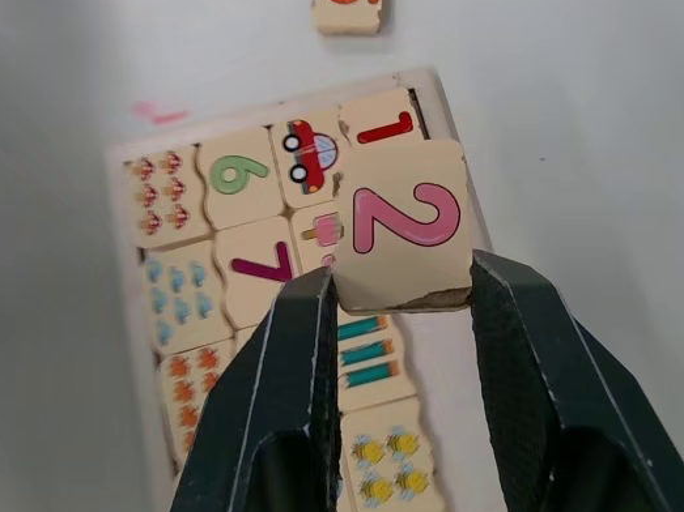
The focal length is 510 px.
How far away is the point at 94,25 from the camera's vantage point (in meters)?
0.21

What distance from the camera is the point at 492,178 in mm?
181

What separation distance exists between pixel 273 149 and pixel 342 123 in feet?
0.09

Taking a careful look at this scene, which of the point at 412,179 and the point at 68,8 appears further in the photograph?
the point at 68,8

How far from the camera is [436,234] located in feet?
0.32

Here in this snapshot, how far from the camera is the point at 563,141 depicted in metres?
0.18

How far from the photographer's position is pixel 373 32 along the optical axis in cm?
19.3

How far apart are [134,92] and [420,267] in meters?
0.16

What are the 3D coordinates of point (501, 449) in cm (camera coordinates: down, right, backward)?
(3.1, 2.5, -8.1)

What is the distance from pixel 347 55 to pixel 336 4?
0.069 ft

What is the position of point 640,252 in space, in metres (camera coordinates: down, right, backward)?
(-0.001, 0.102, -0.172)

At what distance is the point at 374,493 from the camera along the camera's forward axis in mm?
164

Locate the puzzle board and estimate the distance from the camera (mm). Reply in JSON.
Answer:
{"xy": [246, 293], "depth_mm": 178}

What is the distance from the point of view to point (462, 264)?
0.10 m

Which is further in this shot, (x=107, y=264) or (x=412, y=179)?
(x=107, y=264)

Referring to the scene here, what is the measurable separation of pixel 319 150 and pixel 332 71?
1.32 inches

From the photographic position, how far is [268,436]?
60 mm

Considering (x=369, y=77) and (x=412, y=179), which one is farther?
(x=369, y=77)
